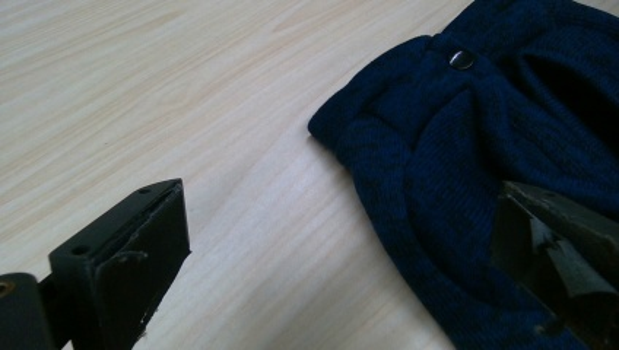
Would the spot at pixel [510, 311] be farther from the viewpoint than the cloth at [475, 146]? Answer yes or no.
no
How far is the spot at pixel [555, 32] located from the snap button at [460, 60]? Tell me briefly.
Straight-line distance, the spot at pixel [555, 32] to the snap button at [460, 60]: 5 centimetres.
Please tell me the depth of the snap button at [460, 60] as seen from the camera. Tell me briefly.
The snap button at [460, 60] lies at roughly 16 centimetres from the camera.
